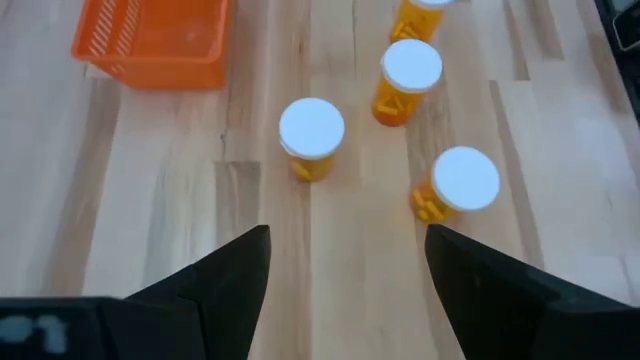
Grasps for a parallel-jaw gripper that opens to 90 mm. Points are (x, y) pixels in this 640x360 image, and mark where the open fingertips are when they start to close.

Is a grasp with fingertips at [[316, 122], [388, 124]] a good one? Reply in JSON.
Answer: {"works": false, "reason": "finger_hits_object"}

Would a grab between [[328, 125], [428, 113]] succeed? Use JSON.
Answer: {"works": false, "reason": "blocked"}

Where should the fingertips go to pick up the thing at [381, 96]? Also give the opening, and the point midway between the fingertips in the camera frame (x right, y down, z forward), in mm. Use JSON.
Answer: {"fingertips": [[365, 72], [438, 103]], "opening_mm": 67, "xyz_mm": [66, -80, 271]}

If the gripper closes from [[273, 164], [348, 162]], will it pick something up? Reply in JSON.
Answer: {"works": true}

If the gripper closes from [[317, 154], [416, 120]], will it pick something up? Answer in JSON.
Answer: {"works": false, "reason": "finger_hits_object"}

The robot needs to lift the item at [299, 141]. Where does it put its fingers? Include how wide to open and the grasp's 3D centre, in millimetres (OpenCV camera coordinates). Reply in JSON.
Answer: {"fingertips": [[268, 144], [352, 147]], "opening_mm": 65, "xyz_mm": [-9, -29, 250]}

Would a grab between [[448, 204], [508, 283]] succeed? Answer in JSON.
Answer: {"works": false, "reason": "finger_hits_object"}

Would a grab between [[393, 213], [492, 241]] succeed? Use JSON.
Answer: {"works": false, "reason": "slips"}

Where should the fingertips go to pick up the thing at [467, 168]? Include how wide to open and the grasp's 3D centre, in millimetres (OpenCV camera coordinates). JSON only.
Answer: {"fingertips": [[420, 155], [477, 227]], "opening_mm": 67, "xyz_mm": [95, 6, 243]}

